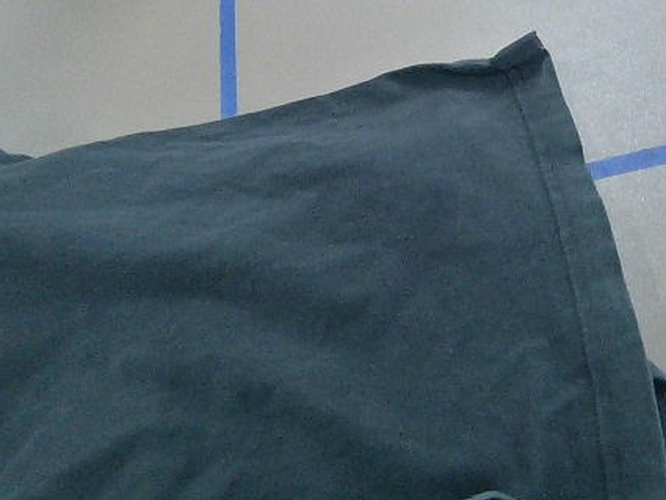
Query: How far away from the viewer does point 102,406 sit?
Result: 338 mm.
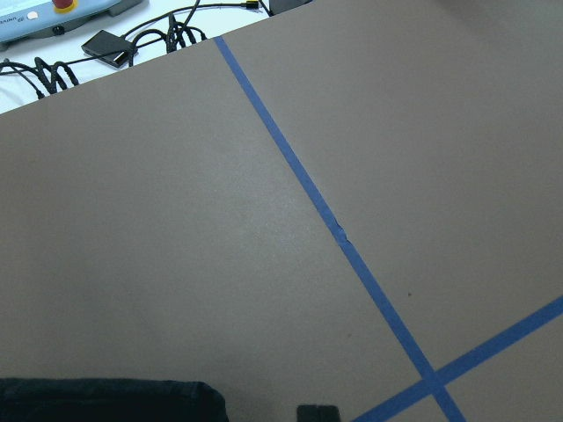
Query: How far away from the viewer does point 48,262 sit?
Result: 327 mm.
